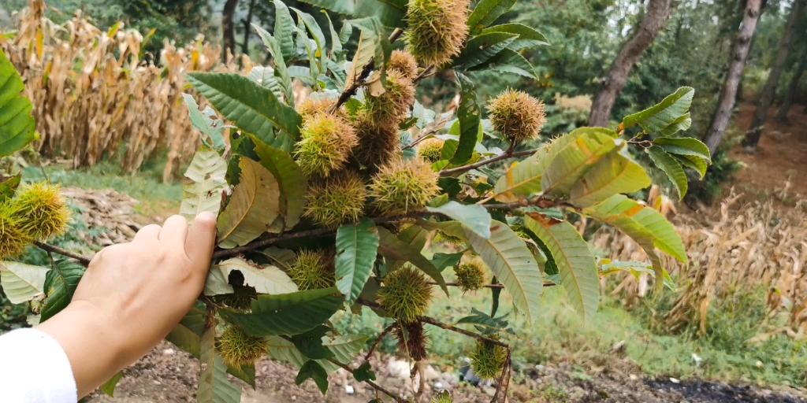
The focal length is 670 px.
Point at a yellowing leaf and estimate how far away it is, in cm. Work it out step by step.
Pixel: (249, 206)
Opposite edges: (232, 247), (265, 168)
Size in pixels = √((265 − 232)² + (247 − 168)²) = 86 px
Physical size ≈ 7.5 cm
Distance = focal length × physical size / size in pixels = 670 × 7.5 / 86 = 58.4 cm
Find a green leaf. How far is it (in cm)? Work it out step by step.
Pixel: (287, 312)
Opposite edges: (225, 320), (343, 302)
Size in pixels = √((343 − 225)² + (320 − 302)²) = 119 px
Physical size ≈ 9.7 cm
Distance = focal length × physical size / size in pixels = 670 × 9.7 / 119 = 54.6 cm
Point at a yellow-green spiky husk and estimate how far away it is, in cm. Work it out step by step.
Pixel: (403, 186)
Opposite edges: (372, 197), (436, 175)
Size in pixels = √((436 − 372)² + (197 − 175)²) = 68 px
Physical size ≈ 5.3 cm
Distance = focal length × physical size / size in pixels = 670 × 5.3 / 68 = 52.2 cm
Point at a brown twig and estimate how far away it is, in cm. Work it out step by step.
Pixel: (485, 162)
Opposite edges: (440, 174), (537, 149)
Size in pixels = √((537 − 440)² + (174 − 149)²) = 100 px
Physical size ≈ 9.2 cm
Distance = focal length × physical size / size in pixels = 670 × 9.2 / 100 = 61.6 cm
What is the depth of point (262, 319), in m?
0.556
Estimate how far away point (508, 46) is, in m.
0.583
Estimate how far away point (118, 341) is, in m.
0.557
